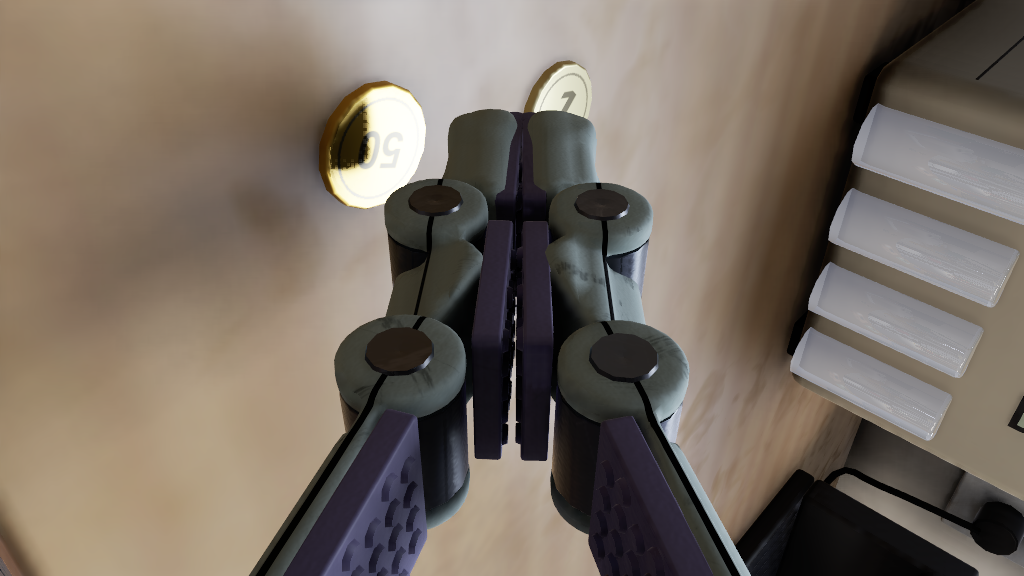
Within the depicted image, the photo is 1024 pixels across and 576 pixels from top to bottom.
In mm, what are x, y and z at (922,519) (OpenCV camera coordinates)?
(373, 210, 764)

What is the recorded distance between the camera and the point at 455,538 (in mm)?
249

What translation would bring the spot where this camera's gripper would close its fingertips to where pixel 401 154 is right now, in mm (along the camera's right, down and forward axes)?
(-22, -13, 20)

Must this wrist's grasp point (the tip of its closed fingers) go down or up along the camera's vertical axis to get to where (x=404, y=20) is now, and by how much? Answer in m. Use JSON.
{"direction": "up", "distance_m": 0.036}

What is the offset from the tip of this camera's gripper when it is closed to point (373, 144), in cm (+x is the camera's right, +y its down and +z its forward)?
(-2.6, -1.4, 1.3)

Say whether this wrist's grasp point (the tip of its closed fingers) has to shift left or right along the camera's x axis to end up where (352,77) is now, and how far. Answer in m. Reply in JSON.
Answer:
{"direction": "left", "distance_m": 0.029}

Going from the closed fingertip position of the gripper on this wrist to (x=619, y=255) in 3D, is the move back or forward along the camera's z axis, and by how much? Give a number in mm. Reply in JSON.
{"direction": "back", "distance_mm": 22}

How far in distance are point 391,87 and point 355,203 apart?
22 mm

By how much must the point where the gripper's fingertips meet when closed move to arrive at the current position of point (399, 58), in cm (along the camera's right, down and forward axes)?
(-2.2, -3.0, 1.3)

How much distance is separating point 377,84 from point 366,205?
2.3 cm

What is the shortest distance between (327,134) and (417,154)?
22 mm

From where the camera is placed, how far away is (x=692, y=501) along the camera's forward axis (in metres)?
0.08

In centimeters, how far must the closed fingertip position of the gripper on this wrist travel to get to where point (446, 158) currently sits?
4.0

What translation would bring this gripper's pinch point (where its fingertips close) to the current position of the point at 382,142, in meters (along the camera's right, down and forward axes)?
(-0.025, -0.015, 0.015)

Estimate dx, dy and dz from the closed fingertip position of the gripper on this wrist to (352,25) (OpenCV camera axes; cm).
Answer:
(-2.8, -3.2, 0.1)

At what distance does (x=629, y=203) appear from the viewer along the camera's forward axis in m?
0.12

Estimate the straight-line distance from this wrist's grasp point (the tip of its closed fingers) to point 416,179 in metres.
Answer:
0.04

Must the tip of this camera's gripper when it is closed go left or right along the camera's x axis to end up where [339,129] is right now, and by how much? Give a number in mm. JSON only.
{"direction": "left", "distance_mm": 31}

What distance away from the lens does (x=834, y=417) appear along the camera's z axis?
645 millimetres

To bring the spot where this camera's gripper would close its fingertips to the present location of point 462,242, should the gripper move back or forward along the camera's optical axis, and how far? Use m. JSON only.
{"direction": "back", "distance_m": 0.025}
